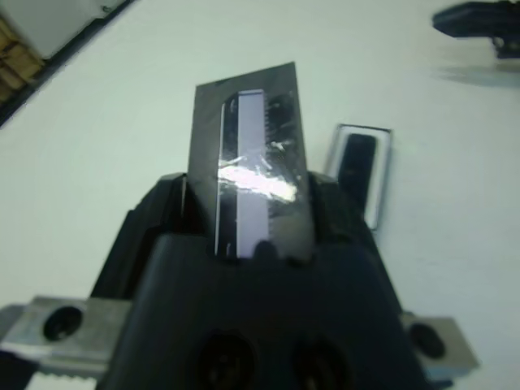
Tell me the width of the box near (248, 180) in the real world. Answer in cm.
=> 5.0cm.
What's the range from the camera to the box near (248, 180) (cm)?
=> 9.7cm.
